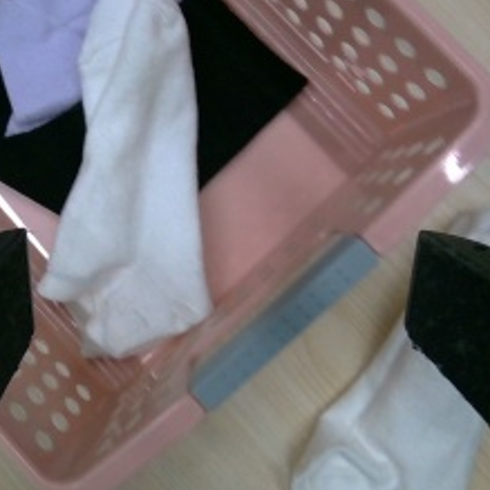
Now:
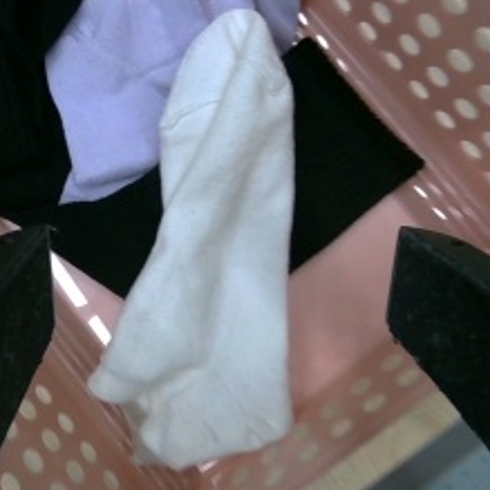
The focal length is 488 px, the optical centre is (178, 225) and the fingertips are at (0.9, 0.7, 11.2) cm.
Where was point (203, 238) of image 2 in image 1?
[120, 153]
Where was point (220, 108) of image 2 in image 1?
[124, 42]
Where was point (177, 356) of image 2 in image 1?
[108, 256]
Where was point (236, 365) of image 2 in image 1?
[158, 261]
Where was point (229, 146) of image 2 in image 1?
[133, 72]
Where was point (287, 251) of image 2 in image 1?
[195, 162]
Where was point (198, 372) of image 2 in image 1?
[128, 270]
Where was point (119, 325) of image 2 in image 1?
[58, 234]
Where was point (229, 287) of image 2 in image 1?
[147, 195]
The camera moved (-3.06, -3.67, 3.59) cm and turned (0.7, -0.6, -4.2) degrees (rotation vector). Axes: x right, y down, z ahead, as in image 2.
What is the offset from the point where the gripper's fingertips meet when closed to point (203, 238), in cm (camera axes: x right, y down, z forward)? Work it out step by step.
In image 1: (120, 153)
Lens distortion: small
Without the rotation = (120, 153) rotated by (-0.7, 0.6, 4.2) degrees = (130, 155)
Disparity in y = 155 - 238 = -83 px
Pixels from centre = 155 - 225 = -70 px
Depth = (focal length * move down - pixels from centre * move ahead) / disparity = (488 * (-3.67) - (-70) * 3.59) / (-83) = (-1790.96 - (-251.3)) / (-83) = -1539.66 / (-83) = 18.6 cm
Right of the camera = (x - centre x) * depth / focal length = (203 - 178) * 18.6 / 488 = 1.0 cm
Down from the camera = (y - centre y) * depth / focal length = (238 - 225) * 18.6 / 488 = 0.5 cm
From the fingertips = (right, down, depth) - fingertips = (1.0, 0.5, 18.6) - (0.9, 0.7, 11.2) = (0.1, -0.2, 7.4) cm
Would closing now pinch that exact spot? no
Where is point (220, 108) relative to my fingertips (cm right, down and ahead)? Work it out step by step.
In image 1: (124, 42)
Lens distortion: small
Without the rotation = (124, 42) rotated by (-0.7, 0.6, 4.2) degrees = (143, 46)
Disparity in x = 143 - 220 = -77 px
Pixels from centre = 143 - 178 = -35 px
Depth = (focal length * move right - pixels from centre * move ahead) / disparity = (488 * (-3.06) - (-35) * 3.59) / (-77) = (-1493.28 - (-125.65)) / (-77) = -1367.63 / (-77) = 17.8 cm
Right of the camera = (x - centre x) * depth / focal length = (220 - 178) * 17.8 / 488 = 1.5 cm
Down from the camera = (y - centre y) * depth / focal length = (108 - 225) * 17.8 / 488 = -4.3 cm
From the fingertips = (right, down, depth) - fingertips = (1.5, -4.3, 17.8) - (0.9, 0.7, 11.2) = (0.6, -5.0, 6.6) cm
Would closing now pinch that exact spot? no
